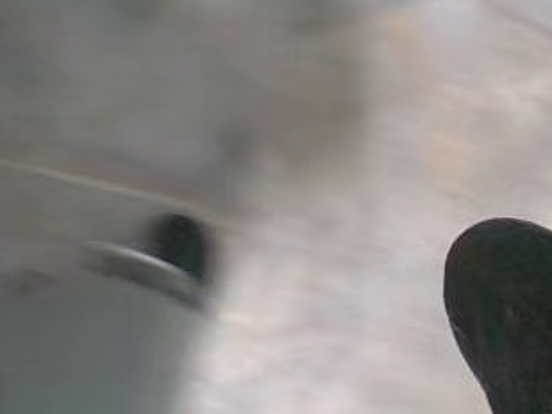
<question>Camera distance of the spot at pixel (x=533, y=31)?</question>
<answer>63.4 centimeters</answer>
<question>I'd like to know the distance between the spot at pixel (x=224, y=273) and the spot at pixel (x=431, y=118).</question>
<answer>21.5 centimeters</answer>
<question>How far is the spot at pixel (x=224, y=273) from me, looking through this camera?</question>
<answer>61.6 centimeters</answer>
<question>What distance is the spot at pixel (x=526, y=50) from the camera at?</question>
<answer>63.4 centimeters</answer>
<question>In this picture, how far from the camera is the spot at pixel (x=384, y=184)?</question>
<answer>62.6 centimeters</answer>
